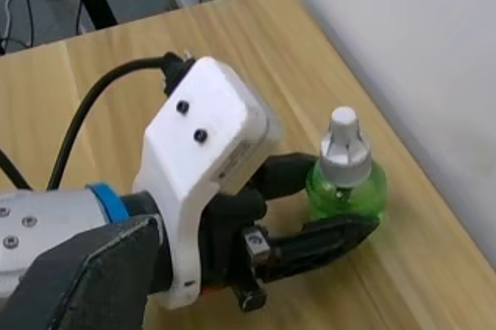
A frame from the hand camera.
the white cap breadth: 0.023 m.
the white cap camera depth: 0.304 m.
